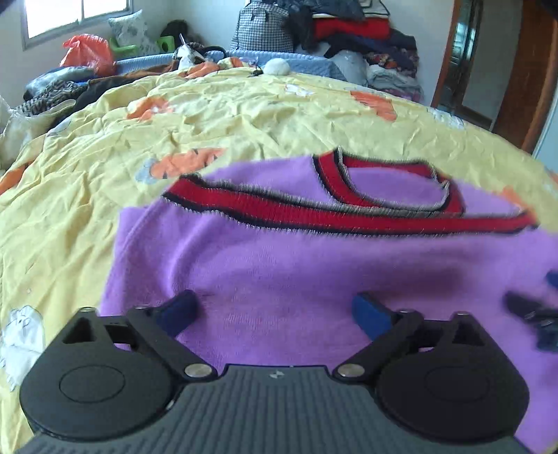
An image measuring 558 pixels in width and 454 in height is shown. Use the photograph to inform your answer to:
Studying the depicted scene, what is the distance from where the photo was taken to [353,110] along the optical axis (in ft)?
1.280

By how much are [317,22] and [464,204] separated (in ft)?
5.735

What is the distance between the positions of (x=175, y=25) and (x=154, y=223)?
281.8 centimetres

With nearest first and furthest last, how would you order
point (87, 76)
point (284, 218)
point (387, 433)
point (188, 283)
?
point (387, 433) → point (188, 283) → point (284, 218) → point (87, 76)

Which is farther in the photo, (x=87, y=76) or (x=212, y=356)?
(x=87, y=76)

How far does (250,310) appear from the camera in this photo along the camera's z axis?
13.8 centimetres

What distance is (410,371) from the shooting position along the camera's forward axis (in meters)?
0.054

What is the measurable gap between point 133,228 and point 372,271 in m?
0.165

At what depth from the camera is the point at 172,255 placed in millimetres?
163

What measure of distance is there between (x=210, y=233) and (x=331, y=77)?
2.642 feet

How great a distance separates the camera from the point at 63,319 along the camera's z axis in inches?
5.09

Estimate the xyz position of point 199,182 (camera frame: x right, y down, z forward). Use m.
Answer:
(-0.061, -0.042, 0.201)

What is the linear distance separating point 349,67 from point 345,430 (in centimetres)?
186.8

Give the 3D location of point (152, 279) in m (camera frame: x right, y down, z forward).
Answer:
(-0.077, 0.028, 0.149)

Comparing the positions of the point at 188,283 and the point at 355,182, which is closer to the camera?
the point at 188,283

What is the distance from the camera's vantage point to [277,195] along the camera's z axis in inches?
7.89

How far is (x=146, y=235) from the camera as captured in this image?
16.4cm

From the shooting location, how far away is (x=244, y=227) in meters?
0.180

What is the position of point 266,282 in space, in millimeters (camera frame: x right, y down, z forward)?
(-5, 28, 151)

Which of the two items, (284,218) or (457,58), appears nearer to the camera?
(284,218)

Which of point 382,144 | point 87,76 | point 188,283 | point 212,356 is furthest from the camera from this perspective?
point 87,76

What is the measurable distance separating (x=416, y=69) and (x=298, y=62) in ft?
4.885

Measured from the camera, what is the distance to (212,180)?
0.713 ft
